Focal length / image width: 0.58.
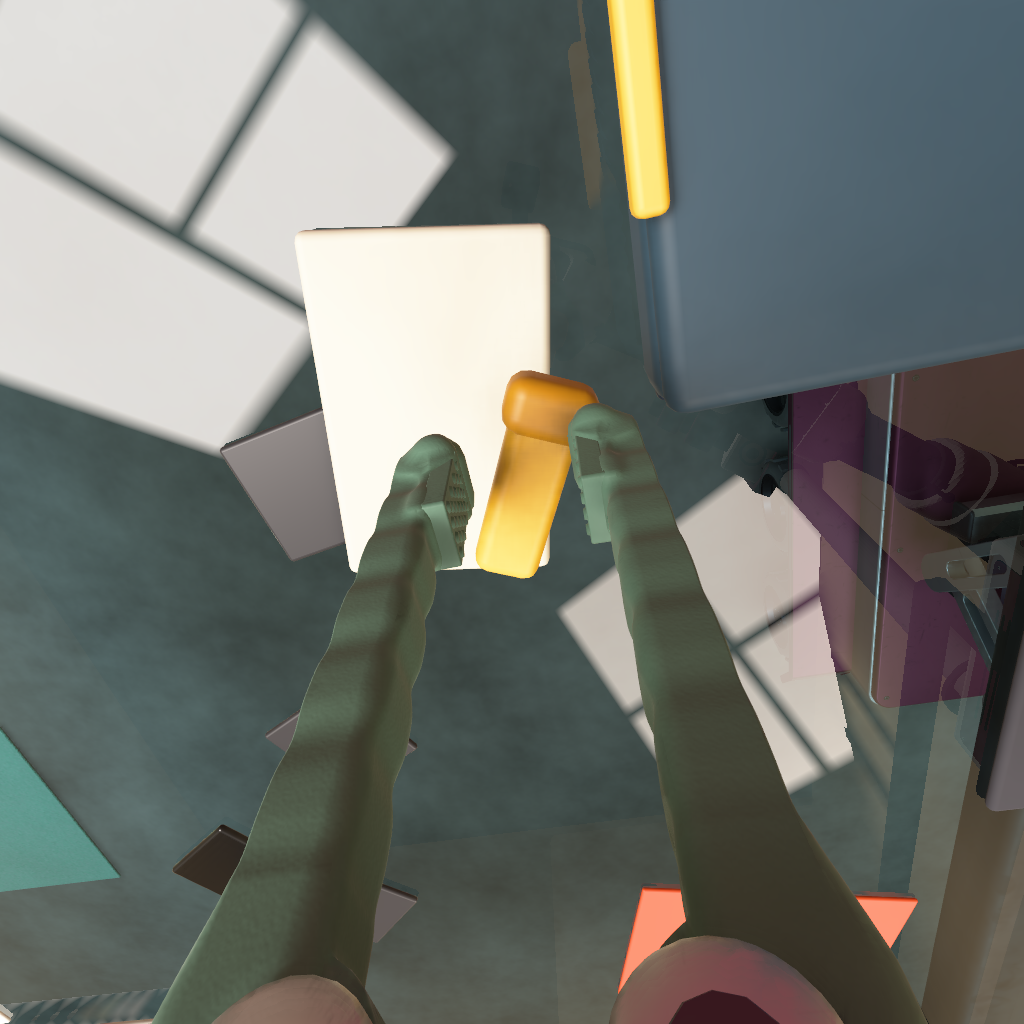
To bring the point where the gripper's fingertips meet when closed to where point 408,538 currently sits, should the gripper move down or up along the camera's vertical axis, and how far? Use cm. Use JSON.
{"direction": "down", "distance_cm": 1.9}

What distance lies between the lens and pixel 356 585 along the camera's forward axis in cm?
11.7

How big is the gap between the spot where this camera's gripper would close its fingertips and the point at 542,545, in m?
0.04

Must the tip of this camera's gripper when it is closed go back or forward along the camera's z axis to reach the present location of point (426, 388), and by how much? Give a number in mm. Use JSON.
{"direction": "forward", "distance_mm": 61}

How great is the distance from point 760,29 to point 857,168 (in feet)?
0.14

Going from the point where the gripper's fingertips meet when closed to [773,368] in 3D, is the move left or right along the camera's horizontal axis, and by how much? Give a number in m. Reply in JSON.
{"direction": "right", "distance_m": 0.077}

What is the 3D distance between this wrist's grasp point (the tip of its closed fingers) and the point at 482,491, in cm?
8.3

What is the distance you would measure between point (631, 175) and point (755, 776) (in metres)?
0.15

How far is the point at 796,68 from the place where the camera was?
149 millimetres

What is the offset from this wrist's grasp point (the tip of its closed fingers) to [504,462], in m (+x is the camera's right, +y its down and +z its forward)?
(-0.005, -0.002, 0.013)

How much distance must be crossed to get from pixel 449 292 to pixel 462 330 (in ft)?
0.05

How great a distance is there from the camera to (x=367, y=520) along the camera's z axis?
0.849 ft

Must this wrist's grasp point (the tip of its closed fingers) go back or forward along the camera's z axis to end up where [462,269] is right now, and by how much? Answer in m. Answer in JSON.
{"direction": "forward", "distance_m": 0.042}

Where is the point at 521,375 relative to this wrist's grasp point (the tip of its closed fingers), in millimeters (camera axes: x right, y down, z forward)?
(1, -26, 2)

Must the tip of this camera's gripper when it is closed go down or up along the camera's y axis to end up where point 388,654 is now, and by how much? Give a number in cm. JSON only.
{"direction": "down", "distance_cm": 3.6}

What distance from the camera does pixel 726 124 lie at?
155mm

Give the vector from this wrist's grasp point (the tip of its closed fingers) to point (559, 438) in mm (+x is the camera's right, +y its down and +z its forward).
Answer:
(12, -8, 4)

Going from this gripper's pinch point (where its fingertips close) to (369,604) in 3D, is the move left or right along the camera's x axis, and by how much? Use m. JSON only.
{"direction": "left", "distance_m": 0.028}

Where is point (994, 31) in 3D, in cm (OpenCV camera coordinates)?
(11.6, -11.5, 14.6)

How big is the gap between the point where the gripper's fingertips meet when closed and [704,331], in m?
0.07
